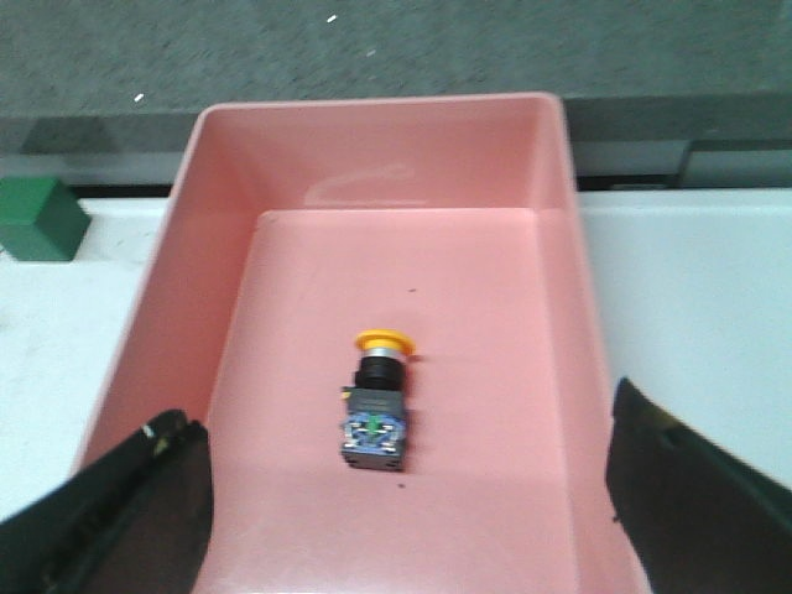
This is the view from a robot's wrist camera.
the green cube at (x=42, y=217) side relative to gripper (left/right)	Left
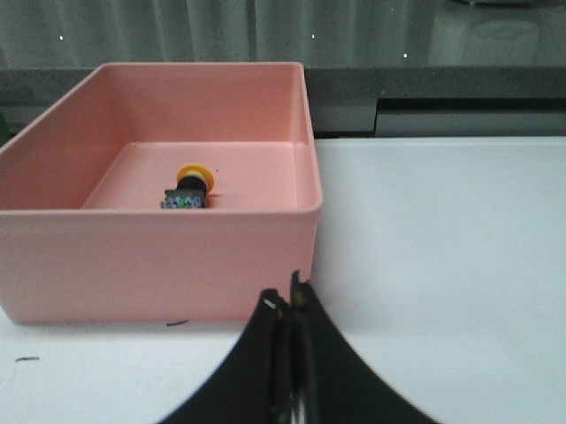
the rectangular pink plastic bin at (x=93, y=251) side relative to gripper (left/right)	Left
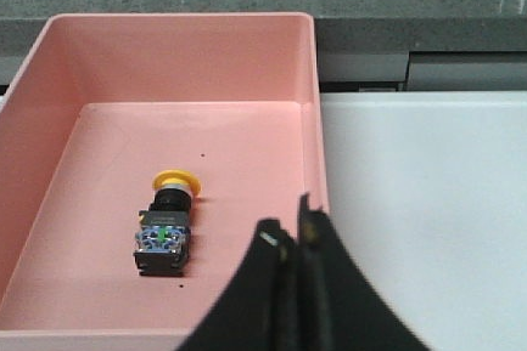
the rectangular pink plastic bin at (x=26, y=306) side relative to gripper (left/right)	Left
